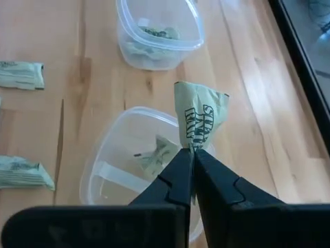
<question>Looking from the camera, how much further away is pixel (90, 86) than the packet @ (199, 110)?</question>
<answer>10.3 centimeters</answer>
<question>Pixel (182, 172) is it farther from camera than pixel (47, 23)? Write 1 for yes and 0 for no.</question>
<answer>0</answer>
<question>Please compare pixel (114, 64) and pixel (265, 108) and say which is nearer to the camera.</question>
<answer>Pixel (114, 64)</answer>
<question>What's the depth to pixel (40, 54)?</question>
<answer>21.1 centimeters</answer>
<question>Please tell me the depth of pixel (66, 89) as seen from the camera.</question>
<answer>20.7 centimeters</answer>
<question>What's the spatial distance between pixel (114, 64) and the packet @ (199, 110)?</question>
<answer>15.3 centimeters</answer>
